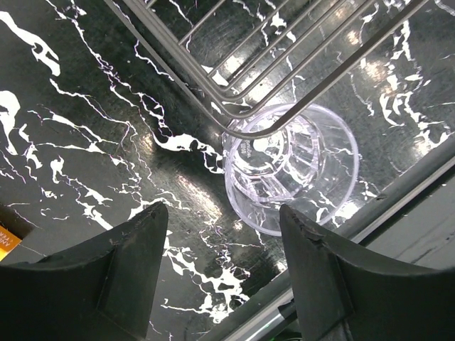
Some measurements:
The yellow book, left of the hand or right of it? Answer in a sentence. Pretty sure it's left.
Along the tool's pointing axis, how far past the tip is the yellow book? Tell me briefly. 2.2 cm in the pointing direction.
